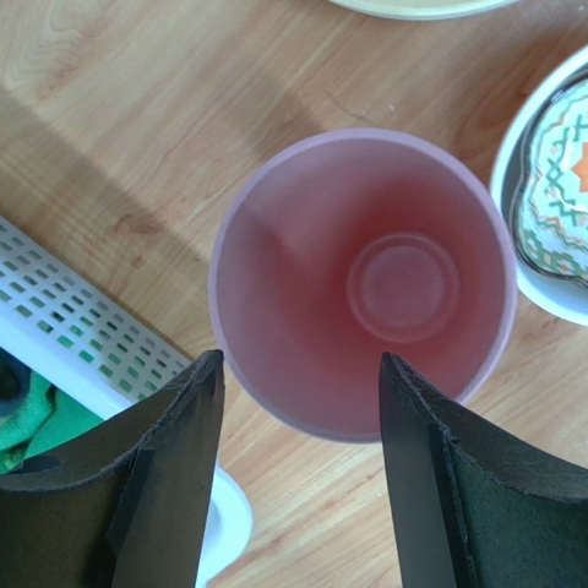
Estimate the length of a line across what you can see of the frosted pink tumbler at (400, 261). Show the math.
True size ~ 8.4 cm
Opposite edges: (221, 345), (499, 216)
Apparent size = sqrt((499 - 221)**2 + (345 - 216)**2) = 306 px
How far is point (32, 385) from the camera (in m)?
0.269
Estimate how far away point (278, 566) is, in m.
0.391
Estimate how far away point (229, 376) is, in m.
0.318
